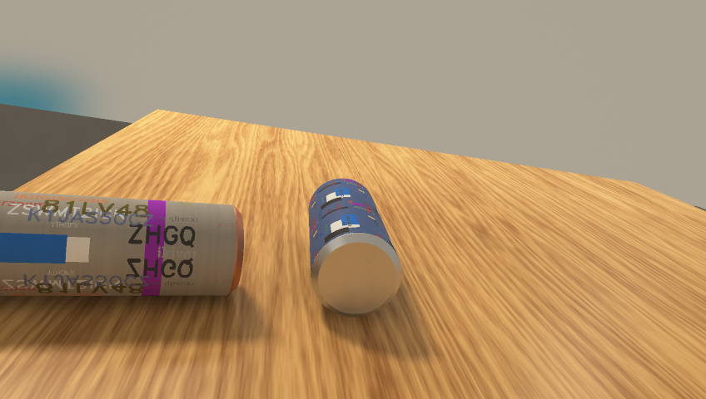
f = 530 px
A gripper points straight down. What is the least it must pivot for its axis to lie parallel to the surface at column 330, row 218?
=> 51°
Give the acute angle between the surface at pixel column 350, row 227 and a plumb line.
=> 74°
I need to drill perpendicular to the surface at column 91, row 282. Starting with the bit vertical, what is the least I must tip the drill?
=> 69°
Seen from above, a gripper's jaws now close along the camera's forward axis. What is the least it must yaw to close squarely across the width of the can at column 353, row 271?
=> 85°
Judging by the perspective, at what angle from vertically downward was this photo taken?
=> 74°
